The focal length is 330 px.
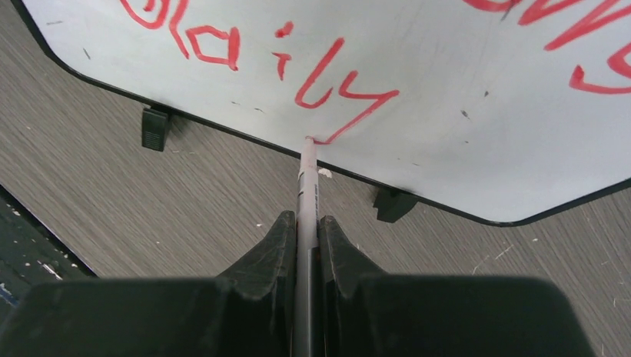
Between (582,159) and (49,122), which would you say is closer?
(582,159)

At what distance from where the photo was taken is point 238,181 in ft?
0.78

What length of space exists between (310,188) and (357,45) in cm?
6.3

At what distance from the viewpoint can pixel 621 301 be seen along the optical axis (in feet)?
0.90

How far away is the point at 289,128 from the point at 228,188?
0.08 meters

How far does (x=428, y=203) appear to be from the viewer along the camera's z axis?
0.712ft

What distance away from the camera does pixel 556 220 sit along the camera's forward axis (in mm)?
252

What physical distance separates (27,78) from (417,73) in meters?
0.24

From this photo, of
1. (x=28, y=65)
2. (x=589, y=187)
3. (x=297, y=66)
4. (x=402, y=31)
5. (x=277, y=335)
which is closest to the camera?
(x=277, y=335)

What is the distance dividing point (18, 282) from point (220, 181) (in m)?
0.18

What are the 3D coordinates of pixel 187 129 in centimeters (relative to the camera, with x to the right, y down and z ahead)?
(-8.8, -3.4, 22.8)

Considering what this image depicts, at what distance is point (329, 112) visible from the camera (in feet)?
0.54

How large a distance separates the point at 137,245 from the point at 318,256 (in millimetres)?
192

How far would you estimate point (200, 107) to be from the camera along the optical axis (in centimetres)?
18.7

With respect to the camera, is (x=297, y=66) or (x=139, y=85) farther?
(x=139, y=85)

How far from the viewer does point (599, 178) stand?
0.516ft

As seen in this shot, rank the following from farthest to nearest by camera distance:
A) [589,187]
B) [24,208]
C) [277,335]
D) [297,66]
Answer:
[24,208]
[589,187]
[297,66]
[277,335]

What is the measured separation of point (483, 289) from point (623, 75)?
0.12m

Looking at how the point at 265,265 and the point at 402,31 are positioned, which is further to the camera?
the point at 402,31

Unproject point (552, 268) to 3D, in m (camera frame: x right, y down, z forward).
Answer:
(0.190, 0.072, 0.264)

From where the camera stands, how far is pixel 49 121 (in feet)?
0.73

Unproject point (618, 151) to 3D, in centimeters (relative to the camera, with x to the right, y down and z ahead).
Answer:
(12.9, -1.2, 14.0)

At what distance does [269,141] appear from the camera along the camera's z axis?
200mm
